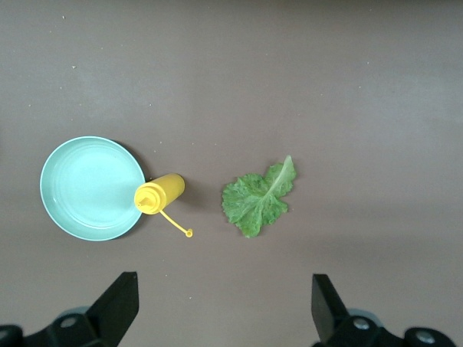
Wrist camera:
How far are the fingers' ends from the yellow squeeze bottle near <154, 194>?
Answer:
~28.7 centimetres.
